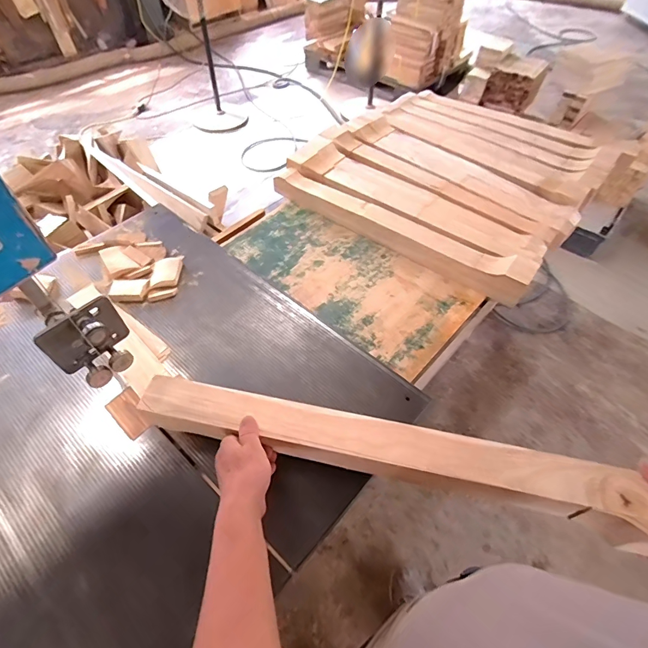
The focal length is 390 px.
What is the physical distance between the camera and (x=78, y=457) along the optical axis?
0.58m

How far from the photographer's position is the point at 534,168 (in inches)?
47.52

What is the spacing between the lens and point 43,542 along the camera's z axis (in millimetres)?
510

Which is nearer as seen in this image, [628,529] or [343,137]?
[628,529]

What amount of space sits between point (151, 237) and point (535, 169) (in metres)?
1.10

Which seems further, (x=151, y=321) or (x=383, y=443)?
(x=151, y=321)

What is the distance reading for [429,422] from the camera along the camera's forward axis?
159.6 centimetres

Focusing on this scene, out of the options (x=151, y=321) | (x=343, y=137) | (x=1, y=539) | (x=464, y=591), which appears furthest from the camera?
(x=343, y=137)

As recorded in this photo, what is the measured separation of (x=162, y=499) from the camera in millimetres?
546

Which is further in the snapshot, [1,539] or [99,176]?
[99,176]

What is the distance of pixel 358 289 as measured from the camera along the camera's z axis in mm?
954

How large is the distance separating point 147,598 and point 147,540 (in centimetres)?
6.6

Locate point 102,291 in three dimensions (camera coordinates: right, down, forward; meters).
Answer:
(-0.440, -0.065, 0.768)

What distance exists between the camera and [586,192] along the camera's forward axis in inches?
42.95

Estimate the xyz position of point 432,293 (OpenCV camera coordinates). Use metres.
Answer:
(0.266, -0.076, 0.968)

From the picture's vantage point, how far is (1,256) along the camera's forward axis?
28.7 cm

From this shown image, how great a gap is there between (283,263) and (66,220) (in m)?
0.67

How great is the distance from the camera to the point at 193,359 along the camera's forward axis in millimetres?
685

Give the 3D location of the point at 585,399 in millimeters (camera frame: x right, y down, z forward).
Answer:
(1110, 321, 1691)

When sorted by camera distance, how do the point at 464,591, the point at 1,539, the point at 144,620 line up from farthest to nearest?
the point at 1,539 → the point at 144,620 → the point at 464,591

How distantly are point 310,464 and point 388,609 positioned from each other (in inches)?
38.60

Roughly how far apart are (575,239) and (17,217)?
2532mm

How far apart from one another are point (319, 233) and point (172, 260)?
1.413 feet
